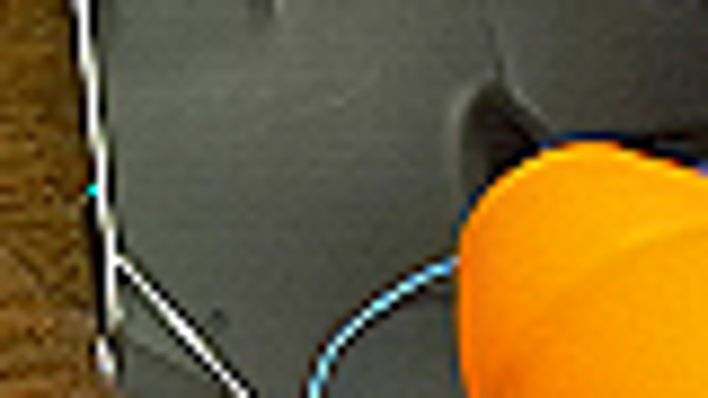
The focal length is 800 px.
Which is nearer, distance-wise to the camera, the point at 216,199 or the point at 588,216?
the point at 588,216

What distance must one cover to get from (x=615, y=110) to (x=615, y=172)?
0.356m

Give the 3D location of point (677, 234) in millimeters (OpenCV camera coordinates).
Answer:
(60, 6, 148)

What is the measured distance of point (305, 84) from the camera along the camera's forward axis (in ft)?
1.407

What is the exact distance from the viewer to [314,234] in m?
0.414

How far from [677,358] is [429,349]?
0.293 meters

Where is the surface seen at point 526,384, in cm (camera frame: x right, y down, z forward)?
(3.1, 3.3, 14.5)

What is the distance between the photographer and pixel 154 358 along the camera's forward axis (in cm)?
44.7

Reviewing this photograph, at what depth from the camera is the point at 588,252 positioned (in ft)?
0.500

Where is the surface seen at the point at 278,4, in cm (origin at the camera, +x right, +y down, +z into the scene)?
(-4.1, -10.7, 43.3)

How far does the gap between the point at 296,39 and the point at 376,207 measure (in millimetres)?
101

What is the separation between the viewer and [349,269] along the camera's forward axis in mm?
413

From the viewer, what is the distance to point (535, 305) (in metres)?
0.152

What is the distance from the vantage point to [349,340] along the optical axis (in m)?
0.406

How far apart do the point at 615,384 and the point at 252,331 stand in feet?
0.942

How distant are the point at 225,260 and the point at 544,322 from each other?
27.4 cm

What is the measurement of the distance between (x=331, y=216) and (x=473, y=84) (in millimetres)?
112

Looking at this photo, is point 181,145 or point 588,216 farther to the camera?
point 181,145

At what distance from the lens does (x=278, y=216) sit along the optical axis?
41.2cm

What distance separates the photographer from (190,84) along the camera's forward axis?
416mm

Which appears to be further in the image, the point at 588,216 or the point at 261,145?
the point at 261,145
